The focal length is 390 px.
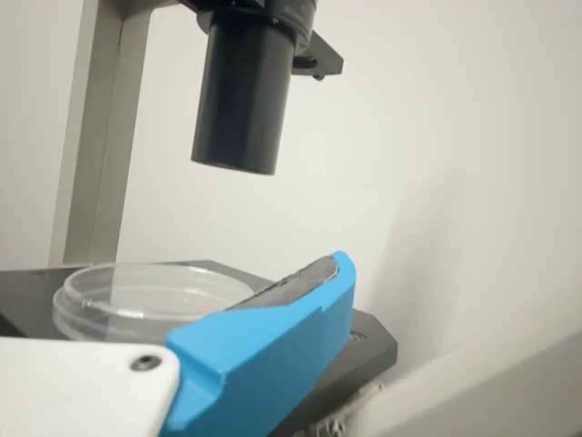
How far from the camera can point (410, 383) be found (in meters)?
0.13

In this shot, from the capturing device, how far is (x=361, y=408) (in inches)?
5.32

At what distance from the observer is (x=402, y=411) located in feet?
0.41
